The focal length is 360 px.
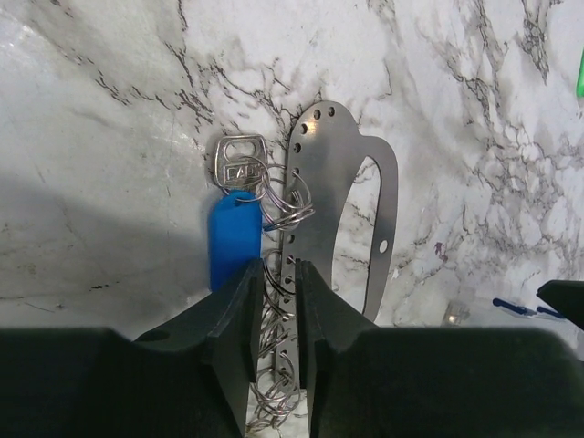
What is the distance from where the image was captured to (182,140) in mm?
125

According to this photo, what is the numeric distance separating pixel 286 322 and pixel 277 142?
0.285 feet

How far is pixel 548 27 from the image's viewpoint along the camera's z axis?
266mm

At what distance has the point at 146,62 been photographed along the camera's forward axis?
0.368ft

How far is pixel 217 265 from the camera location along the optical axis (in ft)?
0.461

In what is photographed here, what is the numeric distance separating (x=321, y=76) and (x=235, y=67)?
41 mm

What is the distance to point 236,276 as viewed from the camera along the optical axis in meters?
0.122

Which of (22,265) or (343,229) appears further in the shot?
(343,229)

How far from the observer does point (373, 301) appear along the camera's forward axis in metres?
0.219

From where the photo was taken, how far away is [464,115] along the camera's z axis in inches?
8.93

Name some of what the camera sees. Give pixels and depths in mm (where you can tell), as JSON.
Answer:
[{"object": "blue-headed key", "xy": [234, 241], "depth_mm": 140}, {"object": "keyring", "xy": [283, 216]}]

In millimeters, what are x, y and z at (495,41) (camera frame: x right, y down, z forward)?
(128, -117, 227)

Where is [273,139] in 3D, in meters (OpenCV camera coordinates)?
(-0.009, -0.035, 0.147)

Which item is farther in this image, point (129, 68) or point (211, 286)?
point (211, 286)

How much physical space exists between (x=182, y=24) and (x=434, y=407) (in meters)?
0.127

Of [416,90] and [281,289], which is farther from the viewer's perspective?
[416,90]

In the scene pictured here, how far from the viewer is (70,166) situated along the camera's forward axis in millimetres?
107

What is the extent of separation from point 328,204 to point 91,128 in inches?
4.12
